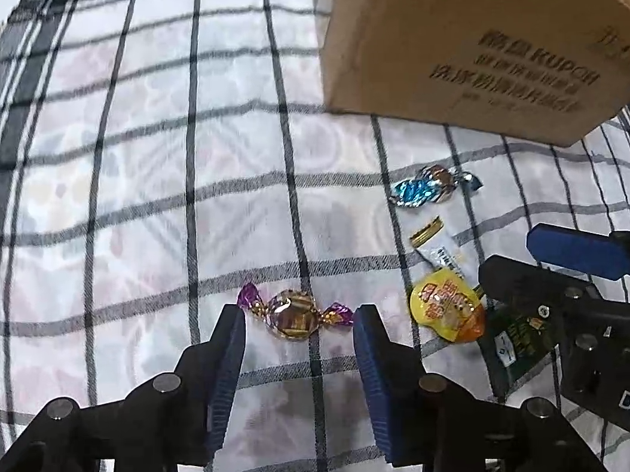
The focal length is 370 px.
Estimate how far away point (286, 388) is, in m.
0.173
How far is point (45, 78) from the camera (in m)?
0.213
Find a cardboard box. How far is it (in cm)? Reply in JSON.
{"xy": [470, 11], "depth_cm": 14.1}
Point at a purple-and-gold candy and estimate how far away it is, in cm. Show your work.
Location: (291, 312)
Edges: (286, 337), (301, 291)
Span in the image = √((301 - 286)² + (337 - 291)²) = 48 px
Real span ≈ 2.4 cm
Distance = focal length × real span / span in the image = 370 × 2.4 / 48 = 18.5 cm
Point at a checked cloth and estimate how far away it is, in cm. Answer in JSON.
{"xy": [148, 153], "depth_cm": 20.5}
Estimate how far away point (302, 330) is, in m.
0.174
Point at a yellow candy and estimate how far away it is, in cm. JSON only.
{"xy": [444, 305], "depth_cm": 18.4}
